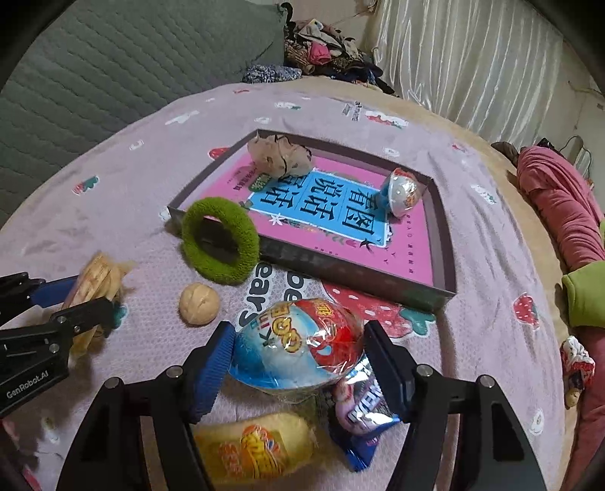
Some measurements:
**How far away from the viewer does point <247, 207> sit?**
About 257 mm.

**What is the depth value of point <186, 120>?**
About 411 mm.

**Camera distance of point <385, 311>?**
About 197 mm.

**Which one is deeper in the image, point <387, 137> or point <452, 114>?**
Point <452, 114>.

**What's the additional depth of point <164, 159> compared with point <156, 202>?**
About 60 mm.

